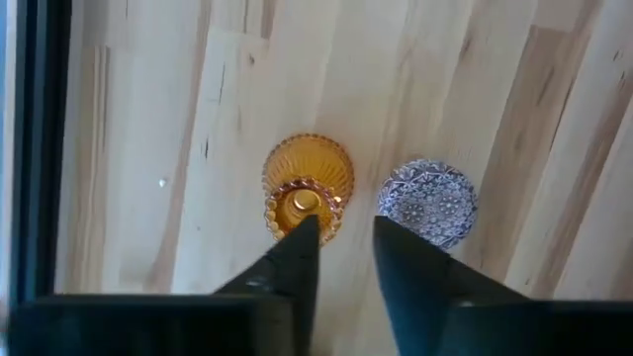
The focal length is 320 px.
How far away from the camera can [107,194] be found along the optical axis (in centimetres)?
25.0

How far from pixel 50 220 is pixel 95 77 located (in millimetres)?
118

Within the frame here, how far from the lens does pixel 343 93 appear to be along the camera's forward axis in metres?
0.23

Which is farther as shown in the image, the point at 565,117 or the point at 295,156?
the point at 565,117

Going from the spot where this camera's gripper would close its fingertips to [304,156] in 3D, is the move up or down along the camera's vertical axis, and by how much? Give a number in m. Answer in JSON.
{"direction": "up", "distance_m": 0.035}

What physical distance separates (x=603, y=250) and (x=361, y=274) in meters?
0.20

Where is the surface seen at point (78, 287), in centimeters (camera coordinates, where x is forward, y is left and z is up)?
(26.6, 20.2, -8.9)

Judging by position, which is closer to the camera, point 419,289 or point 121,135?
point 419,289

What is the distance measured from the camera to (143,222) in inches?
10.03

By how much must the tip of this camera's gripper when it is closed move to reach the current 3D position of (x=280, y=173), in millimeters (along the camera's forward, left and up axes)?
(97, 35, 24)

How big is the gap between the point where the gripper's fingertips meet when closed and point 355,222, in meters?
0.15

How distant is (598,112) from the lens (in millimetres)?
237

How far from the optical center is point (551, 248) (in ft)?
0.85

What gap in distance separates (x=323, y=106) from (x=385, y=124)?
0.05m

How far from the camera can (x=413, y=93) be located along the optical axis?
0.770 ft

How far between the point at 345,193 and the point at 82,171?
20.4 cm

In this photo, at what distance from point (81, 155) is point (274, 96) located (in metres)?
0.16

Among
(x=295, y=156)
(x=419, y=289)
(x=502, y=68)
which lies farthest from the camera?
(x=502, y=68)

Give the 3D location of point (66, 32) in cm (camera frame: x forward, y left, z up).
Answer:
(22.6, 18.0, 10.6)

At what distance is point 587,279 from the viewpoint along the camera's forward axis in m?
0.26

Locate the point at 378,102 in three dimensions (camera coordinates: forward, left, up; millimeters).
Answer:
(236, -44, 58)

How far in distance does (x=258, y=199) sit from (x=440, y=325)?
20.2 cm

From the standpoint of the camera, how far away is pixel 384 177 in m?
0.25

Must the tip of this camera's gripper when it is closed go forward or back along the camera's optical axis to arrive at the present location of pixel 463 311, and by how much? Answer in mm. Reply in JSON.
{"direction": "back", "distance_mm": 55}

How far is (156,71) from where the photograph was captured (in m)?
0.23

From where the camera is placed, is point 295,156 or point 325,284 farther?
point 325,284

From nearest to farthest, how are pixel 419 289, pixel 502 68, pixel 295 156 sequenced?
1. pixel 419 289
2. pixel 295 156
3. pixel 502 68
